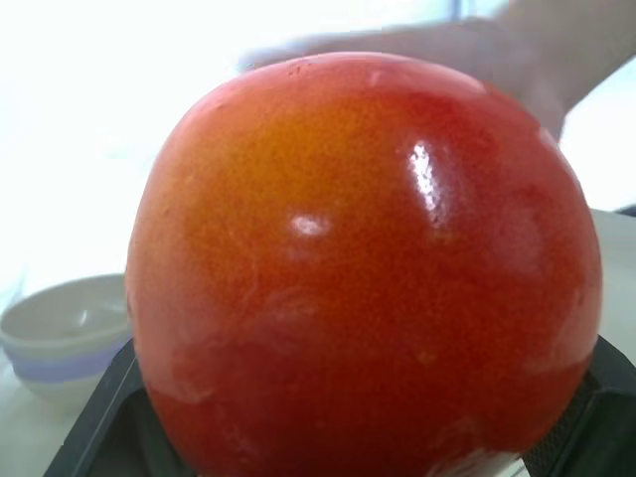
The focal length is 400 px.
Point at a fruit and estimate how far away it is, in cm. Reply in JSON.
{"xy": [369, 268], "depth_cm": 5.1}
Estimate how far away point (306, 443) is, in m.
0.05
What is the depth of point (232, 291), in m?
0.05
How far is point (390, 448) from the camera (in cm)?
5.4
